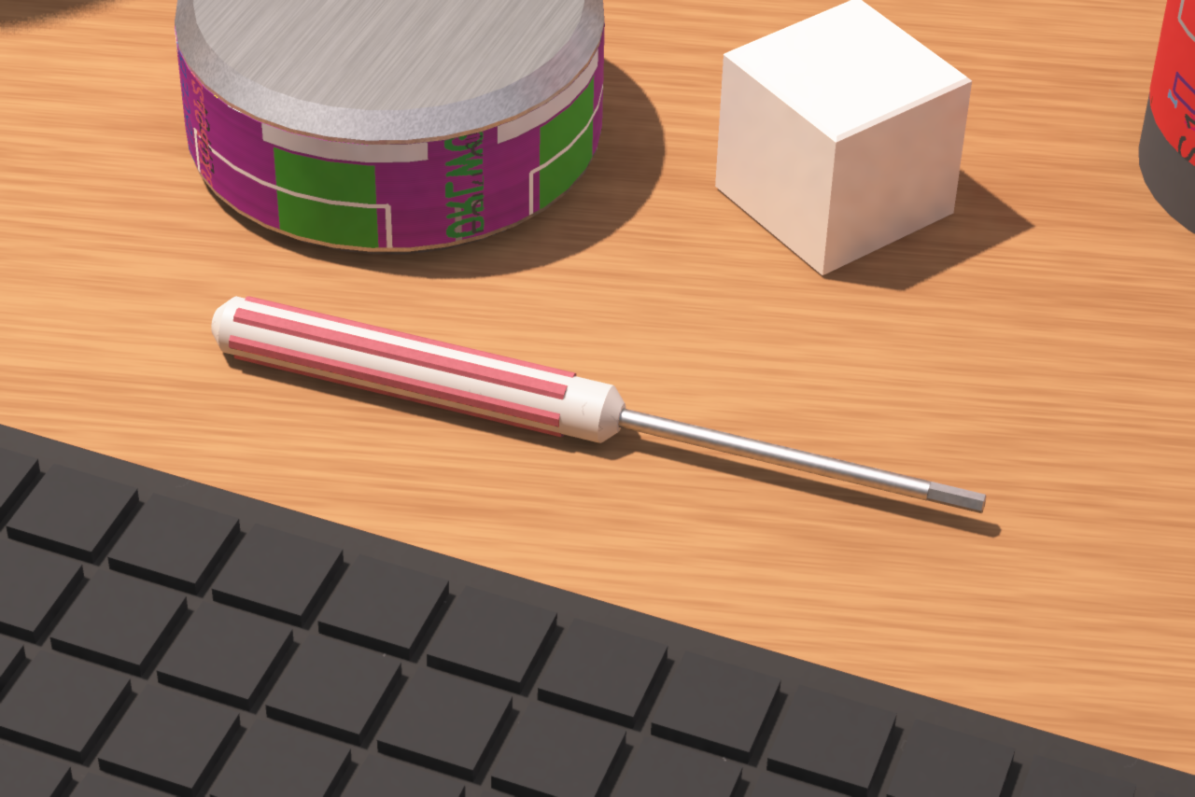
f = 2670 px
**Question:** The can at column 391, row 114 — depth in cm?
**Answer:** 49.8 centimetres

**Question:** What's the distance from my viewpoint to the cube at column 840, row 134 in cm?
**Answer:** 49.7 centimetres

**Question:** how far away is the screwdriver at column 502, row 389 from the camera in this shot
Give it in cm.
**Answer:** 48.0 centimetres

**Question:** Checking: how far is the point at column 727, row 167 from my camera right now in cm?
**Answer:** 53.2 centimetres

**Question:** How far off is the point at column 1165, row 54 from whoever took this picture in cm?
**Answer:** 52.5 centimetres

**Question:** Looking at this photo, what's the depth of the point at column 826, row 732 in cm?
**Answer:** 41.3 centimetres

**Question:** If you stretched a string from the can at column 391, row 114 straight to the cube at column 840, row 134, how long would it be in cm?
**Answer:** 8.4 centimetres

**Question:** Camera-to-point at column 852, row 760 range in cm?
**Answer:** 40.9 centimetres

